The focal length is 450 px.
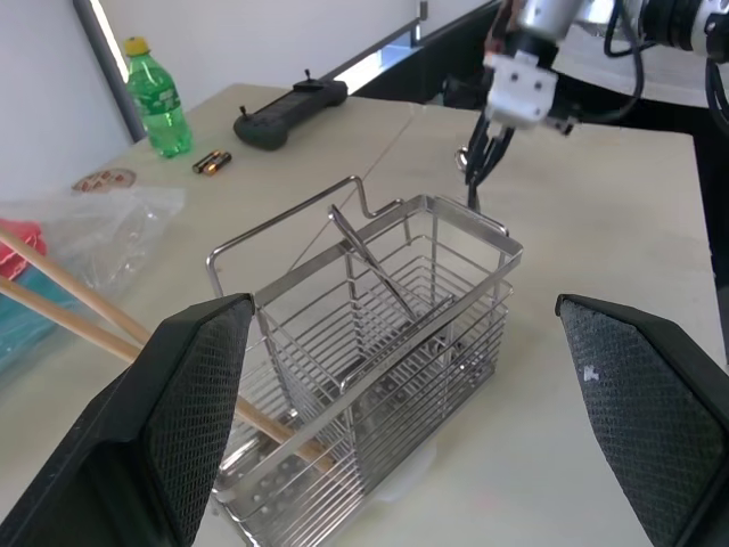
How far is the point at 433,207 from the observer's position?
294mm

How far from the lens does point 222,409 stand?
0.271 feet

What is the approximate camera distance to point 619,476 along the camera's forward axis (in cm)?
8.0

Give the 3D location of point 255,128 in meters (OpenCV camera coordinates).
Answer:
(-0.152, -0.215, 0.650)

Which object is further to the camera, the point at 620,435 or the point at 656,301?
the point at 656,301

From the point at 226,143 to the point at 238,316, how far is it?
664 millimetres

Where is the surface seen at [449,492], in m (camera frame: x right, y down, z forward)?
(0.057, 0.140, 0.288)

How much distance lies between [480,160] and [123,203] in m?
0.36

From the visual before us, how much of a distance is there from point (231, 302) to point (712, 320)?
0.43 meters

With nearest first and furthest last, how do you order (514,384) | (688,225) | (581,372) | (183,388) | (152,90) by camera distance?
(183,388)
(581,372)
(514,384)
(688,225)
(152,90)

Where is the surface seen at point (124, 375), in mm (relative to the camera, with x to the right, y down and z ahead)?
(-35, 15, 66)

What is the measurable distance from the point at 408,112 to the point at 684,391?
0.72m

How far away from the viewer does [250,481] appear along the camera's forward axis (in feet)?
0.56

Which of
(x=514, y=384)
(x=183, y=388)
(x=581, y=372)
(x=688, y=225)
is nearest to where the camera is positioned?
(x=183, y=388)

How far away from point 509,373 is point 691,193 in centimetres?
34.9

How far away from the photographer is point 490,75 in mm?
359

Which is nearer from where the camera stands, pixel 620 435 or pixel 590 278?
pixel 620 435

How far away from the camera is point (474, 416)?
1.068 ft

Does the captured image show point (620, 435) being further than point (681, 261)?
No

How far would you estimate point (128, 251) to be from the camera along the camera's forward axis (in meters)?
0.45

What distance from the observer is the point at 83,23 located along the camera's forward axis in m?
0.81

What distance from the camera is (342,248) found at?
265 mm

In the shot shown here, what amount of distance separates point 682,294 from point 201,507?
449mm
